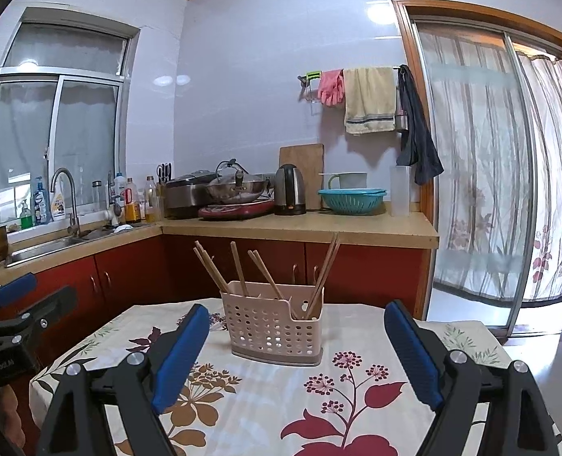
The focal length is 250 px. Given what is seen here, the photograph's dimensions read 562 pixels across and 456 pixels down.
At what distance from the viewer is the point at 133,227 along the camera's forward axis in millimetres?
1092

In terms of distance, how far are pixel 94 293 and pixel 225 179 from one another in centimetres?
74.9

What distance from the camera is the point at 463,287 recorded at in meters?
1.17

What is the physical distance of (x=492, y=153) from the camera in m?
0.97

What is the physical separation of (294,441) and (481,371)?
1.015ft

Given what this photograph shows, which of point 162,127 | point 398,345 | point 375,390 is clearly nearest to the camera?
point 398,345

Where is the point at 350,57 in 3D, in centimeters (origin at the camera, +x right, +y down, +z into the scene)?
(35.8, -93.7, 108.3)

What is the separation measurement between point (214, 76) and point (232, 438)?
189.5cm

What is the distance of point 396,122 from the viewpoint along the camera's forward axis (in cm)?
98.4

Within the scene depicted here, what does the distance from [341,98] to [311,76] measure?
228 mm

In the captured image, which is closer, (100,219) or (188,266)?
(188,266)

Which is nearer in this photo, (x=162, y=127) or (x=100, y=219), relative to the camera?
(x=100, y=219)

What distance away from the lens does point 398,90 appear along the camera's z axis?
96.2 cm

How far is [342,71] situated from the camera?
1.04 metres

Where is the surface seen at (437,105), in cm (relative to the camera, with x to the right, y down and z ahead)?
(88.3, -72.4, 109.6)

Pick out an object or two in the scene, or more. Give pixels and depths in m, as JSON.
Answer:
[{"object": "flowered cloth", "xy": [293, 405], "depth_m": 0.316}, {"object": "beige perforated utensil holder", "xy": [276, 324], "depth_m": 0.407}]

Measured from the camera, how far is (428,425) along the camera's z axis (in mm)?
222

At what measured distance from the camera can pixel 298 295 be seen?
449 millimetres
